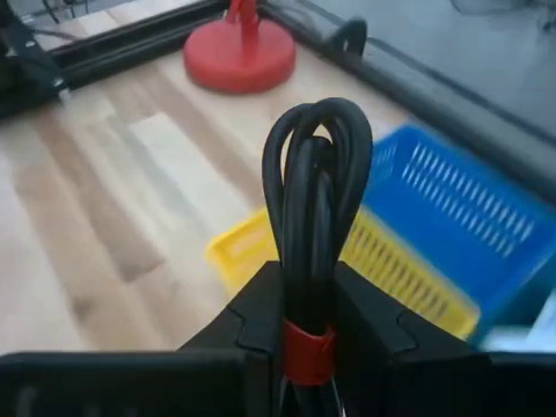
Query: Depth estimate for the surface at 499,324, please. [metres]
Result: 0.264 m.
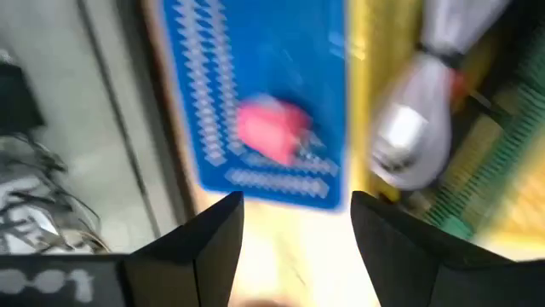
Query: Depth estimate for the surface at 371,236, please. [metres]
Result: 0.087 m.
